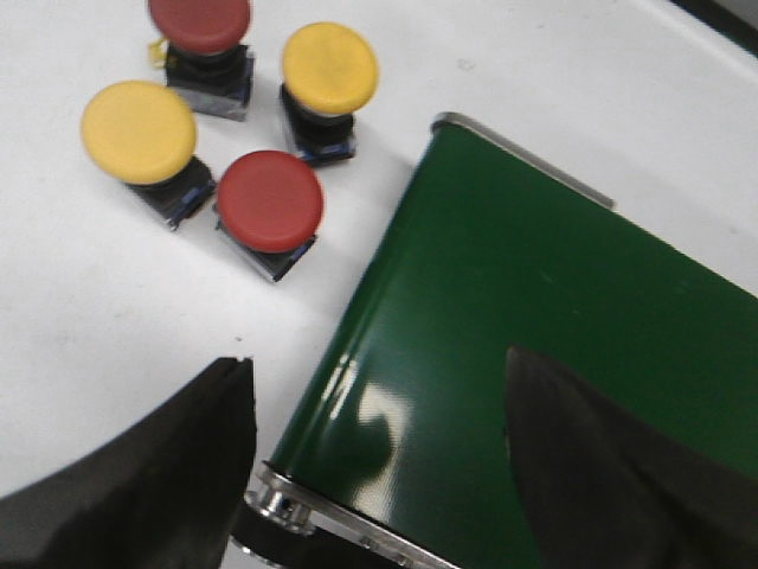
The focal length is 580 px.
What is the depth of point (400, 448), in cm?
21.2
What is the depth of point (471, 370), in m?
0.223
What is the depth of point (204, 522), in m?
0.093
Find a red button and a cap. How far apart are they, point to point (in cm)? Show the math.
Red button: pixel (269, 204), depth ≈ 21.2 cm
Cap: pixel (137, 125), depth ≈ 20.7 cm
Gap across the image ≈ 5.3 cm
Depth gap = 21.2 - 20.7 = 0.5 cm
Straight-line distance = √(gap across the image² + depth gap²) = √(5.3² + 0.5²) = 5.3 cm
